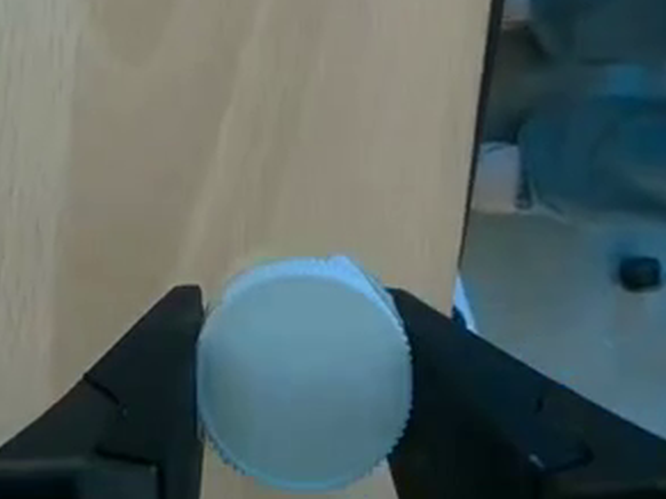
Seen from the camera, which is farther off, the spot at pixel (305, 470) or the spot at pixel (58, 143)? The spot at pixel (58, 143)
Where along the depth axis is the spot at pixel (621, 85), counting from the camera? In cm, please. 118.5 cm
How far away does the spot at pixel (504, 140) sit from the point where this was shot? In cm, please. 117.8 cm
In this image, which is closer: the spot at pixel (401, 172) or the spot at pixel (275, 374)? The spot at pixel (275, 374)
